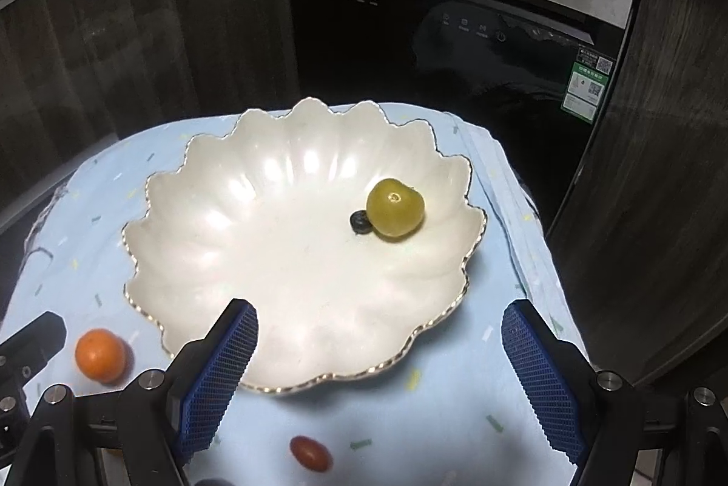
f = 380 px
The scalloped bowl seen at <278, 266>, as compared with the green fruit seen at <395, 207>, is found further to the left in the image.
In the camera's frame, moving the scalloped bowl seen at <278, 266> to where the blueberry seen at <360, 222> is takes 2.7 inches right, 1.5 inches up and 0.6 inches forward.
